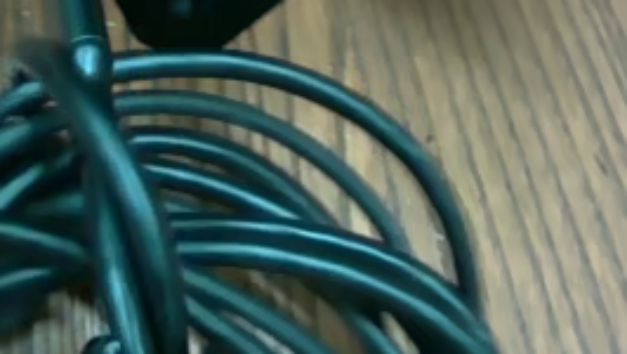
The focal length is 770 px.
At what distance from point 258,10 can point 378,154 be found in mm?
64

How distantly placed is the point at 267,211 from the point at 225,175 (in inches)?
0.41

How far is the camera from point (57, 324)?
0.440 feet

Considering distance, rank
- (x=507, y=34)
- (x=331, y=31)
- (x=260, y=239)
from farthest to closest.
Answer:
(x=507, y=34) → (x=331, y=31) → (x=260, y=239)

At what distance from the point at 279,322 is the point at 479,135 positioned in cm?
7.6

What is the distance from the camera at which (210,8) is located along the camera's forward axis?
11.8cm

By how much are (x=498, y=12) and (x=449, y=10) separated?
0.047 feet

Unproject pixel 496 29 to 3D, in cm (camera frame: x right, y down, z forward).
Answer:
(4.4, -3.7, 19.7)

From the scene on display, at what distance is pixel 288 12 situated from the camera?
17.3cm

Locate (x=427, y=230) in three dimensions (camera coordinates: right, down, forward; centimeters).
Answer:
(2.4, 1.1, 17.3)

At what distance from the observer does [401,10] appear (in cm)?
18.7

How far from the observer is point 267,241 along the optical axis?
13.1cm

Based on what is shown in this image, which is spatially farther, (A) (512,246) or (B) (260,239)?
(A) (512,246)

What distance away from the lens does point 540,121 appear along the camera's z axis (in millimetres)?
195

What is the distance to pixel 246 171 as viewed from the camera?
5.62 inches

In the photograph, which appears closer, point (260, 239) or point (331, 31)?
point (260, 239)

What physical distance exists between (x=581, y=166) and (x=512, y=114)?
0.021 meters

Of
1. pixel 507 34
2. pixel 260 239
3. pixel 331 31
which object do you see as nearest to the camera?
pixel 260 239

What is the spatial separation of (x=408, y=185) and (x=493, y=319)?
33 millimetres

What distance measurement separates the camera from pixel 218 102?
14.8 cm

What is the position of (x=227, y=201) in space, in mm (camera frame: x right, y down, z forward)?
(-16, 4, 140)

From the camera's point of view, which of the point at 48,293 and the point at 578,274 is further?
the point at 578,274

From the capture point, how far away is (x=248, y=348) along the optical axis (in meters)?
0.131
